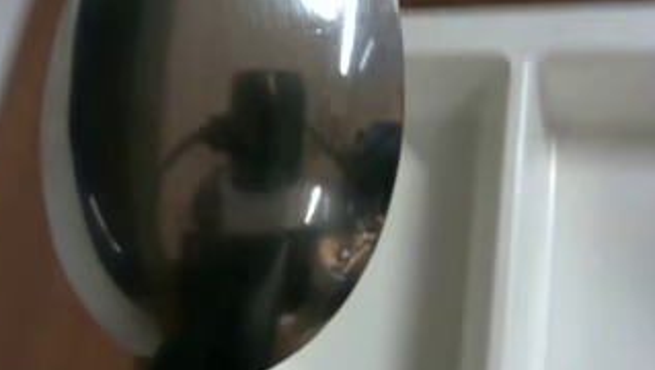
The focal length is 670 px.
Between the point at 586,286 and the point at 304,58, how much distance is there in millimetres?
234

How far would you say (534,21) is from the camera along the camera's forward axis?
27.4 cm

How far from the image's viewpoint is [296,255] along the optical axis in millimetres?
86

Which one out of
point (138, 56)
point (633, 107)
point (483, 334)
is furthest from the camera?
point (633, 107)

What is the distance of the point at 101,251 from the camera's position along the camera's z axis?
0.081 m

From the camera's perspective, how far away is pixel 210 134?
8.2 centimetres

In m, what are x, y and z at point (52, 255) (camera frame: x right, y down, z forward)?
(-0.159, 0.041, 0.365)

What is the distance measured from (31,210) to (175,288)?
33.7cm

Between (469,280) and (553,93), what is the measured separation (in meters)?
0.083

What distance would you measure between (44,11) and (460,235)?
0.995ft

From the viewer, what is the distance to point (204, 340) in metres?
0.082

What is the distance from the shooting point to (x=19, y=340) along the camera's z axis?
0.357 meters

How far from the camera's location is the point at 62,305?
355 millimetres

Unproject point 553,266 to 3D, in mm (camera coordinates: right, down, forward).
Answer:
(89, 33, 293)

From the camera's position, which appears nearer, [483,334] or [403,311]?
[483,334]

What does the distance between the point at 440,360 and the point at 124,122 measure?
0.781ft

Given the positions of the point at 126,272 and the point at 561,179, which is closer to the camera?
the point at 126,272

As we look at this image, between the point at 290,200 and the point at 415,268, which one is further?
the point at 415,268

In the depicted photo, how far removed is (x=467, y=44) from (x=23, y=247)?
0.269m

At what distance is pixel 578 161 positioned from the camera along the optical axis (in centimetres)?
30.0

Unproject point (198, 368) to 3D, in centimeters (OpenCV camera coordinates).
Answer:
(-1.6, 2.3, 8.2)

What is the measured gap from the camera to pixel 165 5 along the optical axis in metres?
0.082

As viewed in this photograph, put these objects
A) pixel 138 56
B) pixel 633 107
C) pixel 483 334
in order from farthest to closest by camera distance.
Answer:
pixel 633 107, pixel 483 334, pixel 138 56
